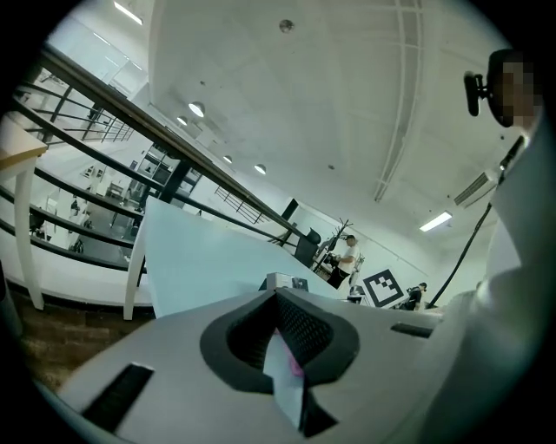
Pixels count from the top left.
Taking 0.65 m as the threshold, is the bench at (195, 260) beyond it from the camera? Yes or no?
no

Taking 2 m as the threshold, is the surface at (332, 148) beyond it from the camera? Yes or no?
yes

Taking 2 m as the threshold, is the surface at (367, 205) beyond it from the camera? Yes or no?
yes

